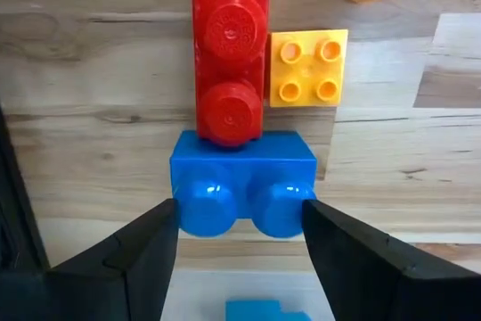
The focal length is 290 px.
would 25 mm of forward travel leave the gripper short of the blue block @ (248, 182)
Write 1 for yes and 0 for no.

0

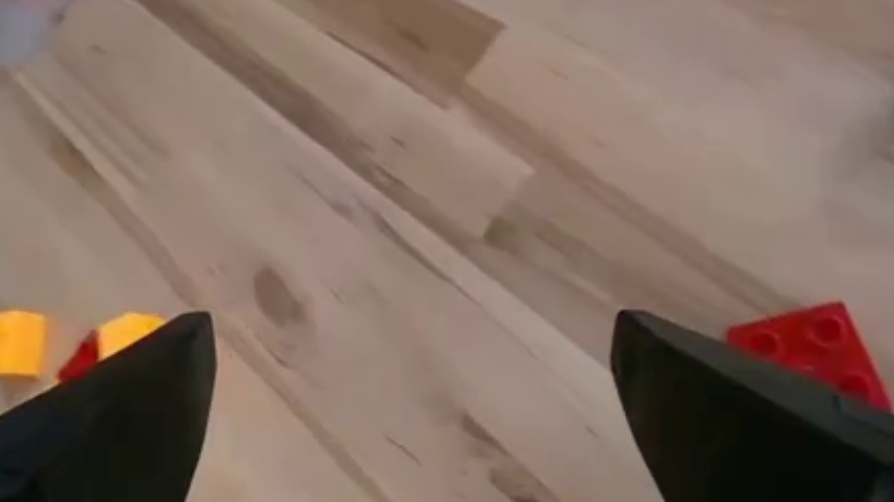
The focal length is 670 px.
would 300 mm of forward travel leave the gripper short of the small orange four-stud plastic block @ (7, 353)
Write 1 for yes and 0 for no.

0

